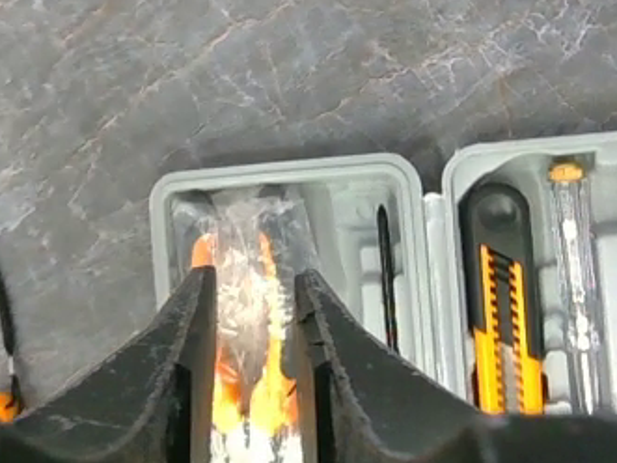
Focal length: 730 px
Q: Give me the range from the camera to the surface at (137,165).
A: It's roughly 35.1 cm from the lens.
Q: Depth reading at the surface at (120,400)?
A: I'd say 8.3 cm.
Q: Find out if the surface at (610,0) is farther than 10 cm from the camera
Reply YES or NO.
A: YES.
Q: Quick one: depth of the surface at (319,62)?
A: I'd say 32.1 cm.
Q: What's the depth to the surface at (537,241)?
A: The surface at (537,241) sits about 29.5 cm away.
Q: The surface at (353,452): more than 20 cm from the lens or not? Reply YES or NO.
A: NO.
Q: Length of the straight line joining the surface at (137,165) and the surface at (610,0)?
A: It comes to 21.9 cm.
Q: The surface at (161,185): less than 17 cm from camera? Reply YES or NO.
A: NO.
